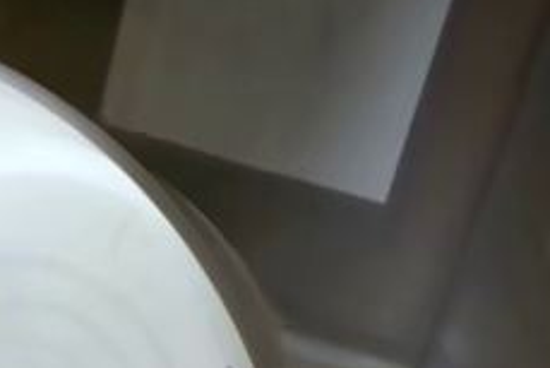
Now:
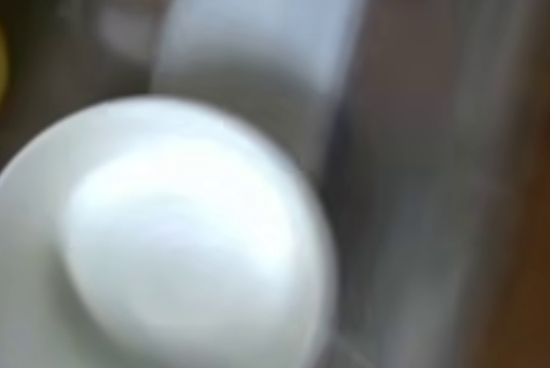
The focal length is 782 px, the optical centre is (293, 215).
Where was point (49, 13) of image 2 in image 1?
out of view
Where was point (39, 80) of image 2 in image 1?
out of view
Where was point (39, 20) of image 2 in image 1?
out of view
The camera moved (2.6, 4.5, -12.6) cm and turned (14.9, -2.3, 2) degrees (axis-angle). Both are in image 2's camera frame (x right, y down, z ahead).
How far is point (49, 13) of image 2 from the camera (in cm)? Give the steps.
Same point in image 1: out of view, so can't triangulate
Depth ≈ 31.4 cm
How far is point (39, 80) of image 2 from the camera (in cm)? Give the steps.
Same point in image 1: out of view, so can't triangulate
Depth ≈ 31.5 cm
